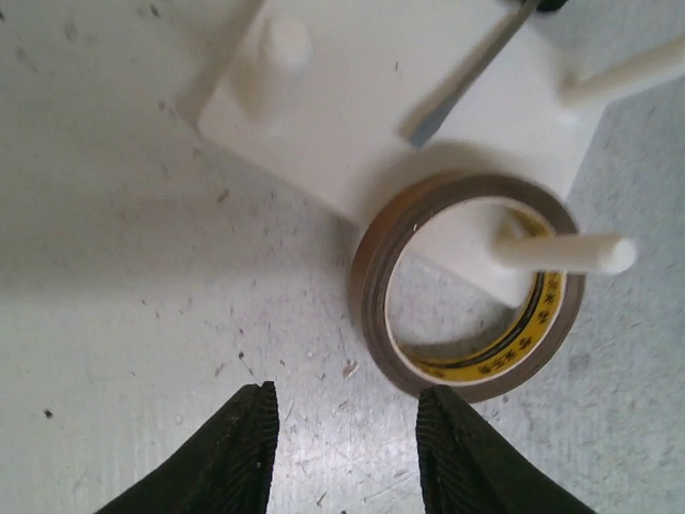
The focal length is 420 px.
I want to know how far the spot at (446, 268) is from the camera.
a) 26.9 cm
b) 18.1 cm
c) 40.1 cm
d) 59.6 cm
b)
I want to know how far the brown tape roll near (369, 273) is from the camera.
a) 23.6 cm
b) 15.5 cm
b)
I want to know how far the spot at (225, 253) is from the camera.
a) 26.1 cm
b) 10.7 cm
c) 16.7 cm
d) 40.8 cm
c)
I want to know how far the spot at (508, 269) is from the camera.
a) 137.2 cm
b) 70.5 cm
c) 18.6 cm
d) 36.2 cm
c)
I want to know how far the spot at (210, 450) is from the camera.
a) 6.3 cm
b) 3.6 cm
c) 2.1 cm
a)
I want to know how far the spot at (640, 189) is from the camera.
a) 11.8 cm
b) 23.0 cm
b)
